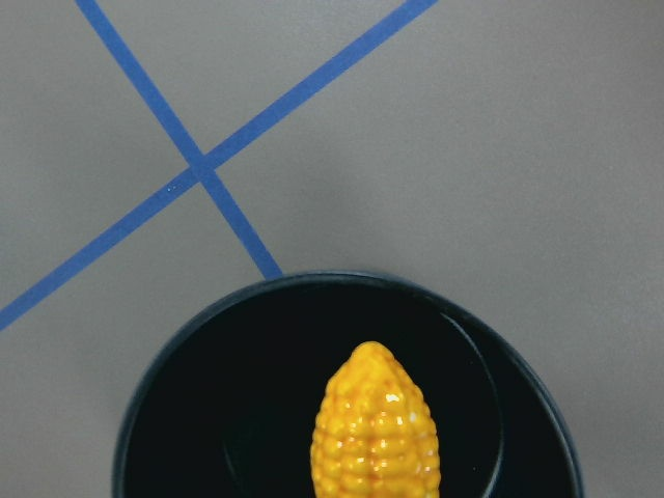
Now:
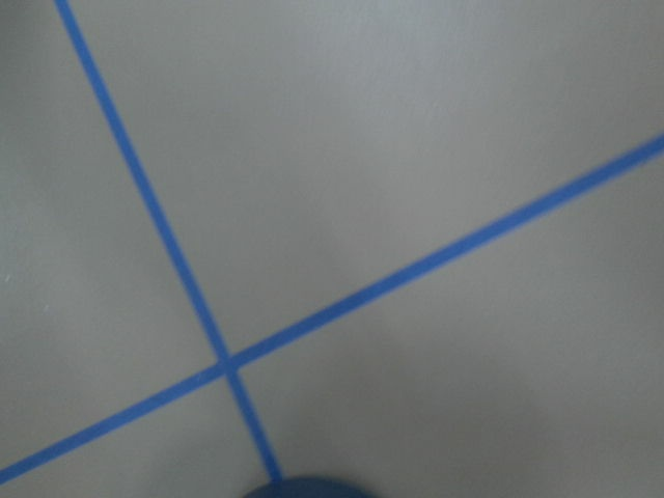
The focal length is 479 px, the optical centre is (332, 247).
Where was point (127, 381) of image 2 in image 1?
[79, 215]
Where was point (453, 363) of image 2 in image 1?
[480, 109]
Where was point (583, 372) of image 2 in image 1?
[640, 89]
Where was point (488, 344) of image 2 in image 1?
[519, 78]
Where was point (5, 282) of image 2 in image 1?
out of view
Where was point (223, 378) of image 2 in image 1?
[199, 185]
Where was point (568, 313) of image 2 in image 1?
[612, 20]
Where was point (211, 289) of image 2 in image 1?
[167, 81]
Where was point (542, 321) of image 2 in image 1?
[581, 35]
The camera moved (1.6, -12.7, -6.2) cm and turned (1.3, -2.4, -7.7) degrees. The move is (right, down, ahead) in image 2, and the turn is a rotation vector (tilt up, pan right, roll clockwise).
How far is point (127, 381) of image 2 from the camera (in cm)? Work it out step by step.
Match in image 1: (79, 215)
Lens distortion: small
With the camera's turn undone = (79, 215) rotated by (-1.3, 2.4, 7.7) degrees = (110, 195)
Parallax in y = 195 - 381 = -186 px
Pixels from centre = 195 - 247 = -52 px
Depth = (focal length * move down - pixels from centre * move ahead) / parallax = (479 * (-12.7) - (-52) * (-6.2)) / (-186) = (-6083.3 - 322.4) / (-186) = -6405.7 / (-186) = 34.4 cm
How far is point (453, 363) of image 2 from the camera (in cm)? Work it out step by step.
Match in image 1: (480, 109)
Lens distortion: small
With the camera's turn undone = (480, 109) rotated by (-1.3, 2.4, 7.7) degrees = (518, 141)
Parallax in y = 141 - 363 = -222 px
Pixels from centre = 141 - 247 = -106 px
Depth = (focal length * move down - pixels from centre * move ahead) / parallax = (479 * (-12.7) - (-106) * (-6.2)) / (-222) = (-6083.3 - 657.2) / (-222) = -6740.5 / (-222) = 30.4 cm
